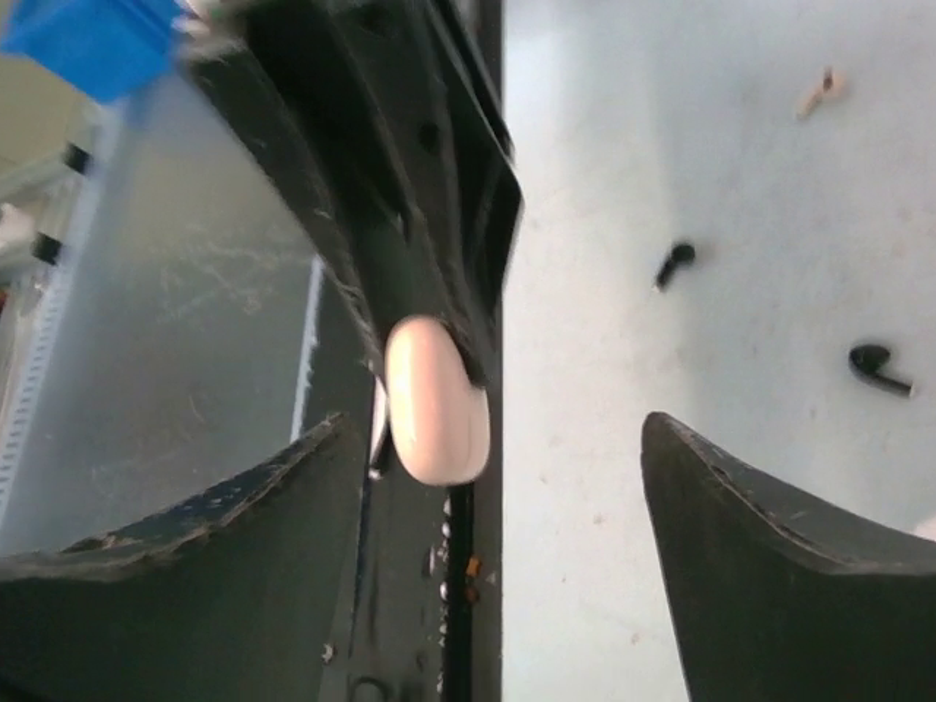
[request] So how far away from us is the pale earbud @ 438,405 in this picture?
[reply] 0.187 m.
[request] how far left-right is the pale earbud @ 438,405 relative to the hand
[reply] 0.018 m left.
